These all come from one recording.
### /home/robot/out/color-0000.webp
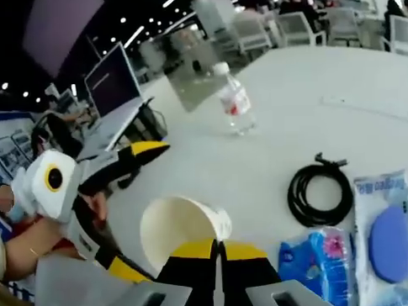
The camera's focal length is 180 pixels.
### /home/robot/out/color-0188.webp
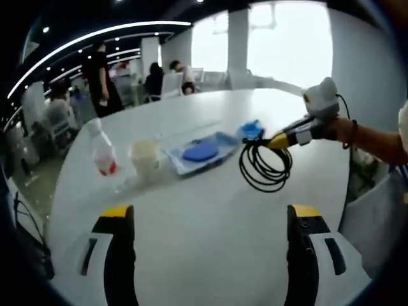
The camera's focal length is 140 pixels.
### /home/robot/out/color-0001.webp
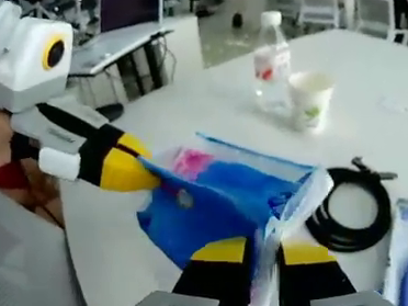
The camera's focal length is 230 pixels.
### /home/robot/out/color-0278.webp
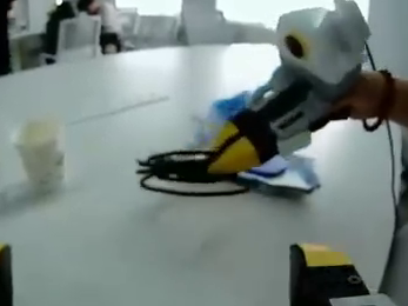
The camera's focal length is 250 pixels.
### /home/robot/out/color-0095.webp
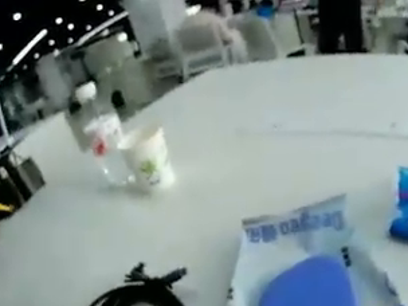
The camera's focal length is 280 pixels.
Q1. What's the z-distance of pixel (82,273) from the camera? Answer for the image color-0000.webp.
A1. About 30.2 centimeters.

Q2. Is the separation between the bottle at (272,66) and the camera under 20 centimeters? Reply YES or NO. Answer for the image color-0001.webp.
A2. NO.

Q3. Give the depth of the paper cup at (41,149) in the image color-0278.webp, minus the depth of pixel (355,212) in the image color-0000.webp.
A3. 8.1 centimeters.

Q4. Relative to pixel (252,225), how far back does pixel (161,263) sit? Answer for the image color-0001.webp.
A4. About 11.7 centimeters.

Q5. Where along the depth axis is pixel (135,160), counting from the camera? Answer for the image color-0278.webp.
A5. About 37.1 centimeters.

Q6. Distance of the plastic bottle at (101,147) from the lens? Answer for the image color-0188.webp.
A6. About 19.7 centimeters.

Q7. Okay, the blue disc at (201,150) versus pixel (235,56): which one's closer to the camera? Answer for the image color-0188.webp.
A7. The blue disc at (201,150).

